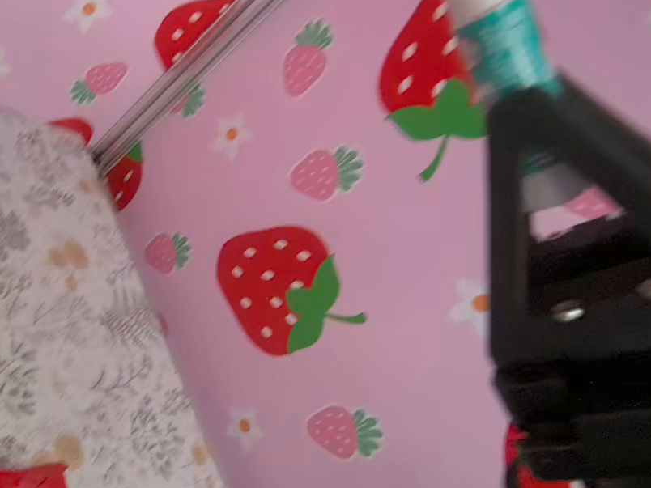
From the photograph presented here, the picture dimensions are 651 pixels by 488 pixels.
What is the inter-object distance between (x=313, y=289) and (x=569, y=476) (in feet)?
1.831

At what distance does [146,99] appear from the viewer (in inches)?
32.96

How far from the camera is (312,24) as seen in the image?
774 mm

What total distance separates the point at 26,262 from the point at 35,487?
25.0 centimetres

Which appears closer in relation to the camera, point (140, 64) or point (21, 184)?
point (21, 184)

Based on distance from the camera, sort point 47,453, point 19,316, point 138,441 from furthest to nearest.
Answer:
1. point 138,441
2. point 19,316
3. point 47,453

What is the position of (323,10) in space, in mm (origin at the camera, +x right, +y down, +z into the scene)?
(-14, -281, 772)

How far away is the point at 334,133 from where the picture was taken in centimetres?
75.2

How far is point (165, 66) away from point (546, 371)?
0.748 m

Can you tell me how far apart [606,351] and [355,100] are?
0.595 metres

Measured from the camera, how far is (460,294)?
68.6cm

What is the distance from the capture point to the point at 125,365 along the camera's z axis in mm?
619

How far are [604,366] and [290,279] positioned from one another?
577 millimetres

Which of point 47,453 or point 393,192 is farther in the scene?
point 393,192

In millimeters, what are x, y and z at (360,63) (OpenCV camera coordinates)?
(31, -206, 747)

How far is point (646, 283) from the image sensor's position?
7.10 inches

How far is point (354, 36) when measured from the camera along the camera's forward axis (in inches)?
29.65

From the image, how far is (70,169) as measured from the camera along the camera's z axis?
0.734m

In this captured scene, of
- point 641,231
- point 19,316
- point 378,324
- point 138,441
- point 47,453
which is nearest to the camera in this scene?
point 641,231

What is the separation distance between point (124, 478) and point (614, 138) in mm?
514

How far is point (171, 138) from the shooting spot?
0.843 meters

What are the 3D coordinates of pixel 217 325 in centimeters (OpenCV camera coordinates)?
(-15.8, 11.3, 78.8)

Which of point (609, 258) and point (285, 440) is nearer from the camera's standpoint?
point (609, 258)
